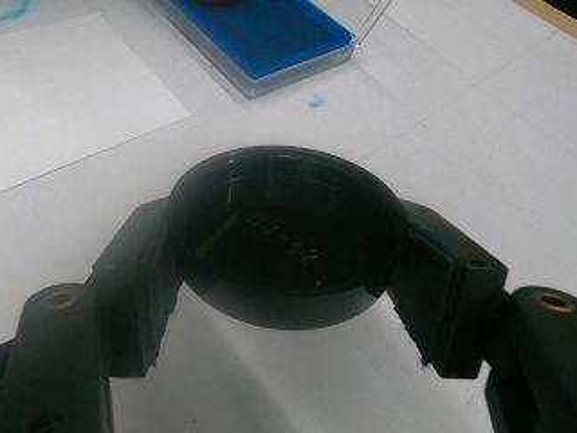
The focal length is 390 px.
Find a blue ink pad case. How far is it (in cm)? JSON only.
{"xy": [271, 40], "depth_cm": 23.5}
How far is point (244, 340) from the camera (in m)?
0.15
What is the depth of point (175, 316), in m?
0.15
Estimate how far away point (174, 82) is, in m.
0.22
